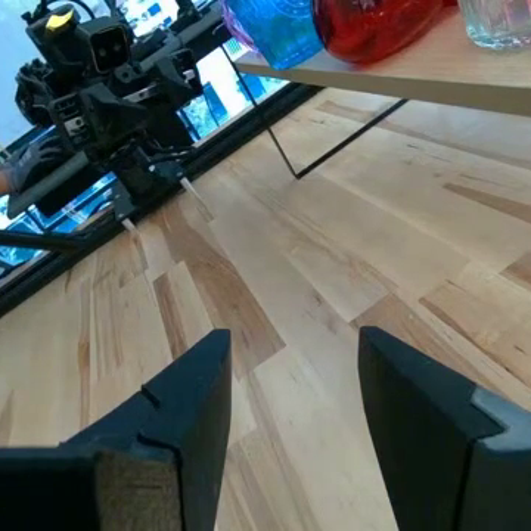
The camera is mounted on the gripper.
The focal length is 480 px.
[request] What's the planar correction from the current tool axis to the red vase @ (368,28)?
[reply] It's 47 millimetres to the right and 83 millimetres up in the gripper's frame.
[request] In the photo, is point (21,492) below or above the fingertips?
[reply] Point (21,492) appears below the fingertips in the photo.
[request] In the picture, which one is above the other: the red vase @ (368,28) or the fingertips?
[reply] In the picture, the red vase @ (368,28) is above the fingertips.
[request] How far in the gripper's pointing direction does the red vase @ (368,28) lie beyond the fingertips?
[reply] Estimated 171 millimetres.
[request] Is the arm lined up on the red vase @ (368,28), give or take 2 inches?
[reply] Nope.
